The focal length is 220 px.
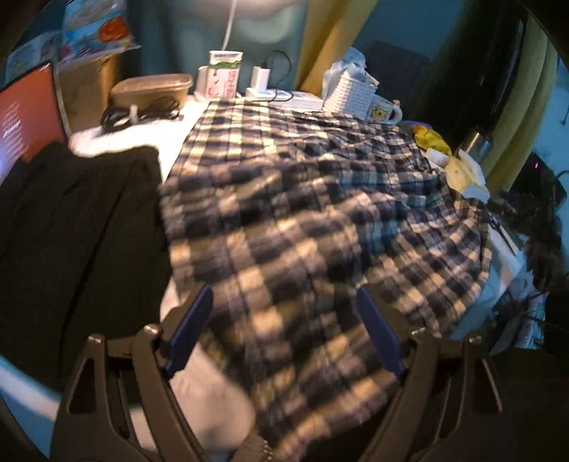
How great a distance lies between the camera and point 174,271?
0.148 meters

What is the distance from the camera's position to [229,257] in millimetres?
160

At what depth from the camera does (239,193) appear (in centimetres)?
18.9

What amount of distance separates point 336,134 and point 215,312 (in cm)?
35.0

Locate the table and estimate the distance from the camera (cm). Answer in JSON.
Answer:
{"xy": [171, 142], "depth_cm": 26.0}

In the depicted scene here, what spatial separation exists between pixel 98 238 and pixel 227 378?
148mm

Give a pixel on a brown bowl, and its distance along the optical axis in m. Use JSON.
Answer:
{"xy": [151, 89], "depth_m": 0.274}

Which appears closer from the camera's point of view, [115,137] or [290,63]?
[115,137]

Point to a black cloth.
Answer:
(71, 231)

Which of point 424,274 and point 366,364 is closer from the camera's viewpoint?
point 366,364

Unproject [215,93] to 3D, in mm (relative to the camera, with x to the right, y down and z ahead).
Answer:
(-143, -284, 372)

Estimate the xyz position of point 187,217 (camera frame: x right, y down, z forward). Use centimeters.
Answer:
(-7.9, -1.0, 16.6)

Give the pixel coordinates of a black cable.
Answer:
(144, 114)

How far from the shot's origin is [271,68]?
0.408 metres

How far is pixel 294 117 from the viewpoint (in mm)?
371

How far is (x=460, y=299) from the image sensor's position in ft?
0.548

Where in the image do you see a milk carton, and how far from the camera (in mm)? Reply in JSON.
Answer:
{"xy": [225, 73], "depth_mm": 346}

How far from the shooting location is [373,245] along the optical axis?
20.6cm

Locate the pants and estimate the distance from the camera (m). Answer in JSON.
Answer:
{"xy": [302, 213], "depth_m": 0.201}

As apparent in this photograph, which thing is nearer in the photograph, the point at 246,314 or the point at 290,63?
the point at 246,314

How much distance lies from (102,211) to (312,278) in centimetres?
18.9

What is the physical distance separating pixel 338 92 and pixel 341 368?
0.521 m

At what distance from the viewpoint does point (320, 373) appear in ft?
0.388
